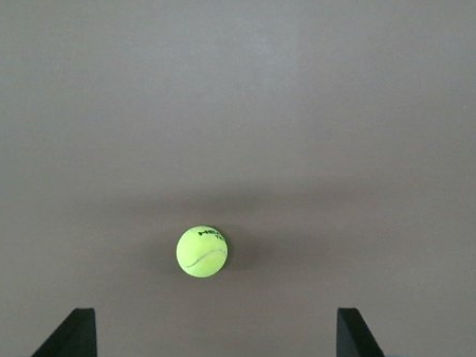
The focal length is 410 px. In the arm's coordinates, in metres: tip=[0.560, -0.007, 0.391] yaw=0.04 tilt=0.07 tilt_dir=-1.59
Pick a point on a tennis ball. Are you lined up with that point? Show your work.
Tennis ball: at (201, 248)
Going straight down, the gripper lands at: (237, 160)
Gap right in the image: about -0.048 m
Gap up in the image: about -0.107 m
Image right, in the arm's axes = (cos(yaw), sin(yaw)) = (cos(0.04), sin(0.04)) = (0.999, 0.040)
Image up, in the arm's axes = (-sin(yaw), cos(yaw)) = (-0.040, 0.999)
Move = gap right * image right + gap up * image up = -0.048 * (0.999, 0.040) + (-0.107) * (-0.040, 0.999) = (-0.044, -0.109) m
Goal = tip + move = (0.560, -0.007) + (-0.044, -0.109) = (0.516, -0.116) m
Distance to move = sqrt((-0.044)^2 + (-0.109)^2) = 0.118 m
Lined up (within 0.02 m)? 0.118 >= 0.02, so no
